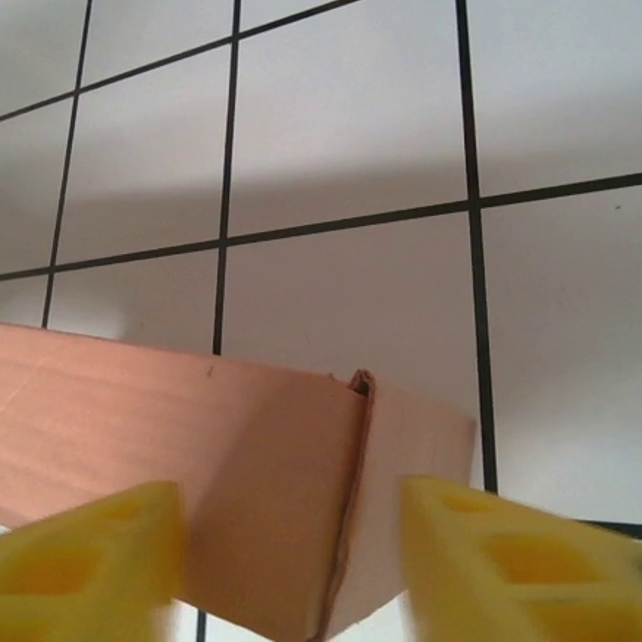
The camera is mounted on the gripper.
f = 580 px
the paper box @ x=19, y=422 range from camera - 12.4 cm
end effector lateral offset to the paper box @ x=19, y=422 - 5.7 cm to the left
